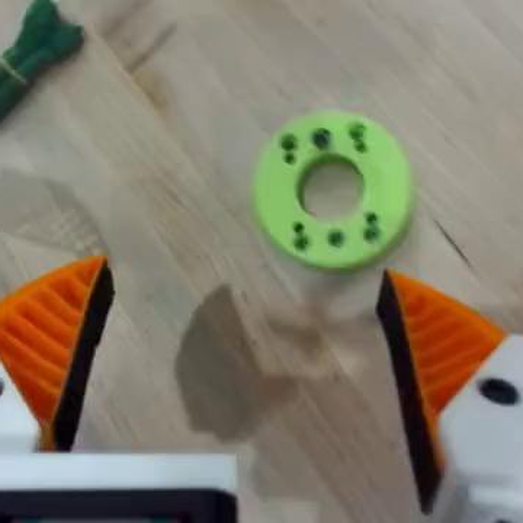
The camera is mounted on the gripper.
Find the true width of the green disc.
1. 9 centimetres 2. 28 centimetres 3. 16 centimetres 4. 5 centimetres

1.

